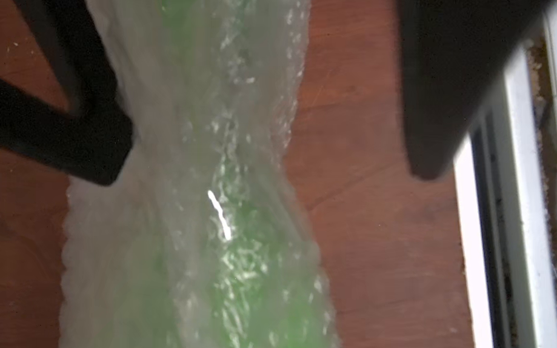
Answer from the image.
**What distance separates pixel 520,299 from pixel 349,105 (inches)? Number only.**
4.0

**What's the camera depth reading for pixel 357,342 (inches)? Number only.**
6.6

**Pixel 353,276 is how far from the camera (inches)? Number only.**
6.8

